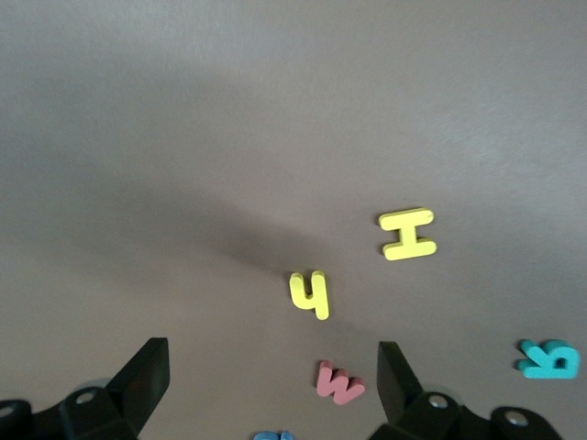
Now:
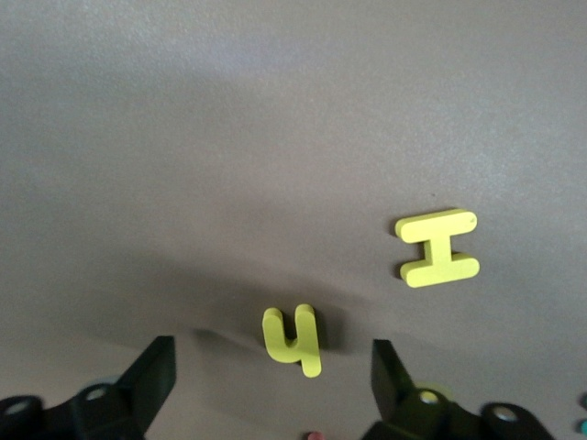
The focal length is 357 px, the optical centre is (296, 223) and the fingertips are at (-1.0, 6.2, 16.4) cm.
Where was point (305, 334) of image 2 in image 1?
[318, 290]
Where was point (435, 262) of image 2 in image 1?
[405, 244]
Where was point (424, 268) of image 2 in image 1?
[398, 247]
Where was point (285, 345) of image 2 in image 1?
[305, 297]
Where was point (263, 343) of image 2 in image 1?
[290, 296]
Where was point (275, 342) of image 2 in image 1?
[298, 295]
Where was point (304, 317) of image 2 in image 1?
[317, 279]
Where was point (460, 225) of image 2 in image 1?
[422, 218]
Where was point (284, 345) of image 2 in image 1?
[304, 297]
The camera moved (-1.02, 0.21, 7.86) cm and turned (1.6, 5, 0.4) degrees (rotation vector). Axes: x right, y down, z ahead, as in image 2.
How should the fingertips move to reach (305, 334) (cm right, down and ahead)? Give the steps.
Same point in image 1: (318, 290)
Lens distortion: small
Without the rotation = (318, 290) rotated by (-1.6, -5, -0.4) degrees = (287, 300)
Shift in y = 300 - 334 = -34 px
Pixels from centre = 300 - 223 = 77 px
Depth = (focal length * move down - pixels from centre * move ahead) / shift = (357 * 0.21 - 77 * 7.86) / (-34) = (74.97 - 605.22) / (-34) = -530.25 / (-34) = 15.6 cm
Right of the camera = (x - centre x) * depth / focal length = (305 - 296) * 15.6 / 357 = 0.4 cm
Down from the camera = (y - centre y) * depth / focal length = (334 - 223) * 15.6 / 357 = 4.9 cm
Offset = (right, down, depth) - fingertips = (0.4, 4.9, 15.6) - (-1.0, 6.2, 16.4) = (1.4, -1.3, -0.8) cm
Would closing now pinch that exact spot? maybe
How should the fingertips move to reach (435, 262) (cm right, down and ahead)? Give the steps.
Same point in image 1: (405, 244)
Lens distortion: small
Without the rotation = (405, 244) rotated by (-1.6, -5, -0.4) degrees = (372, 253)
Shift in x = 372 - 435 = -63 px
Pixels from centre = 372 - 296 = 76 px
Depth = (focal length * move right - pixels from centre * move ahead) / shift = (357 * (-1.02) - 76 * 7.86) / (-63) = (-364.14 - 597.36) / (-63) = -961.5 / (-63) = 15.3 cm
Right of the camera = (x - centre x) * depth / focal length = (435 - 296) * 15.3 / 357 = 6.0 cm
Down from the camera = (y - centre y) * depth / focal length = (262 - 223) * 15.3 / 357 = 1.7 cm
Offset = (right, down, depth) - fingertips = (6.0, 1.7, 15.3) - (-1.0, 6.2, 16.4) = (7.0, -4.5, -1.1) cm
Would closing now pinch that exact spot? no
